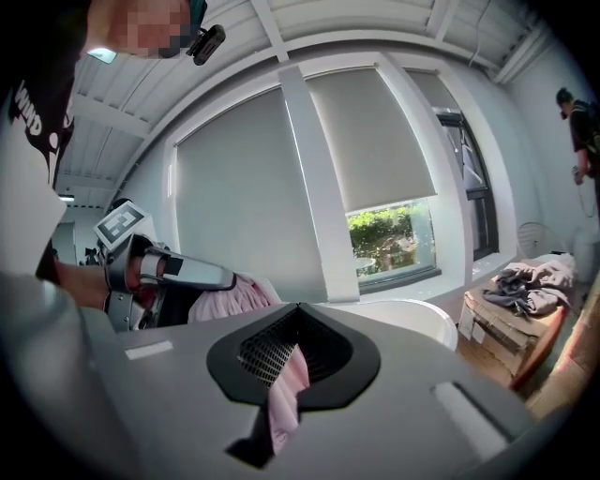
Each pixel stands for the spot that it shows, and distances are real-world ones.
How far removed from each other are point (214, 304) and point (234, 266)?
1.151 meters

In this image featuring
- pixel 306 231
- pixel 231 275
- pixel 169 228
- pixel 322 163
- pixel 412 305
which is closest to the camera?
pixel 231 275

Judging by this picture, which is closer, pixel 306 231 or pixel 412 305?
pixel 412 305

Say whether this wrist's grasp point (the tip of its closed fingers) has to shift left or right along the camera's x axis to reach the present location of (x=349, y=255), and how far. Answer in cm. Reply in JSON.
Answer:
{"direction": "right", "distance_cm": 29.6}

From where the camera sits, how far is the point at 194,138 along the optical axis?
1.229 metres

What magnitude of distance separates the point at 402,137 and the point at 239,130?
1.428 m

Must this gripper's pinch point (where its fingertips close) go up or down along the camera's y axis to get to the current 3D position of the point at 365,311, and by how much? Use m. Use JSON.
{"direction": "down", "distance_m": 0.405}

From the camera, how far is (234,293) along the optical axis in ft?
0.479

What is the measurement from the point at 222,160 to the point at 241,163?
235mm

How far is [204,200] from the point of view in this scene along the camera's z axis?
3.943 ft

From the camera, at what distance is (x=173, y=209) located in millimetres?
1285

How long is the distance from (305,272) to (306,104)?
127.0 cm

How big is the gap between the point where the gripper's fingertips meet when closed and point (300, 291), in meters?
1.021

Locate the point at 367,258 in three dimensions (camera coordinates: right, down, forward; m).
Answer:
(0.559, 0.193, 1.132)

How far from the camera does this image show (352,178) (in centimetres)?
93.4

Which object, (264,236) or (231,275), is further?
(264,236)

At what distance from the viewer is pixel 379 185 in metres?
0.899

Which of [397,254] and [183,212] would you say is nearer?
[397,254]

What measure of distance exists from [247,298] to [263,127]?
1.410 metres

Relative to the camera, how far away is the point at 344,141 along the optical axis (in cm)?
92.3

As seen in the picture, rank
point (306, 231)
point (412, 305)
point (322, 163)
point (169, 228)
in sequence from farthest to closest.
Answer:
point (169, 228)
point (306, 231)
point (322, 163)
point (412, 305)

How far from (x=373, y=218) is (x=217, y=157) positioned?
1.564 meters

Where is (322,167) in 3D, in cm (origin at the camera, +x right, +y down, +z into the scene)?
(13.6, -42.7, 83.0)

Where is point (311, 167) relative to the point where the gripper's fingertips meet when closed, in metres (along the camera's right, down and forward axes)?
(0.073, -0.486, 0.739)

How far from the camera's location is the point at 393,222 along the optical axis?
3.521 feet

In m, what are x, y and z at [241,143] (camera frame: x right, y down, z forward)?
(-0.547, -0.840, 1.108)

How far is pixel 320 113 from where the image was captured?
937 millimetres
